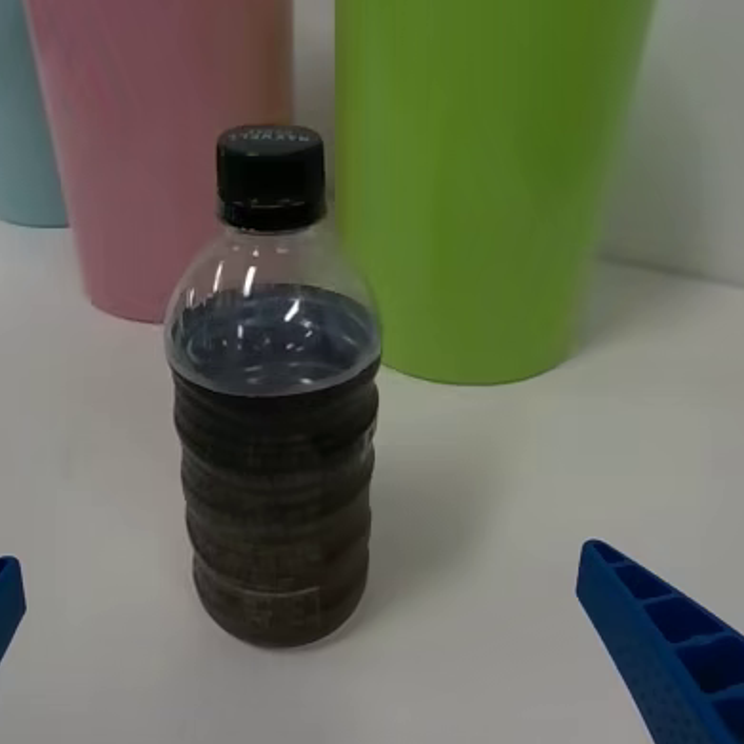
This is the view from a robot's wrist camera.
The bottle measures 6.3 cm across.
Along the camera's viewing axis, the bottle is 21.6 cm out.
